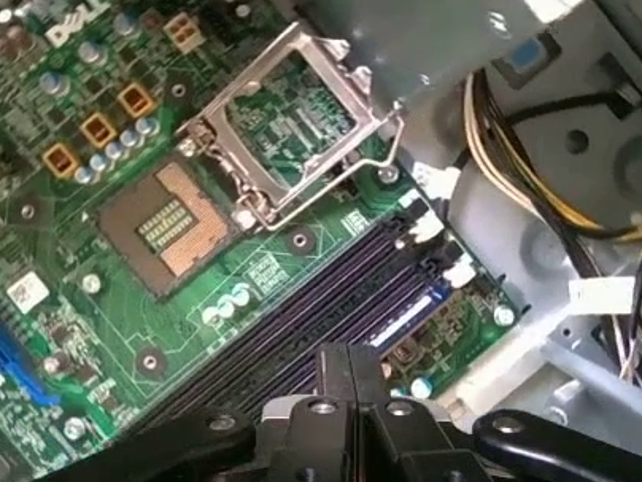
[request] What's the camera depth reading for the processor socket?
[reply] 9.5 in.
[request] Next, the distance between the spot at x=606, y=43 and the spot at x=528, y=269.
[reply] 3.9 in.
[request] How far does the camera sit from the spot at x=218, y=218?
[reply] 9.5 in.
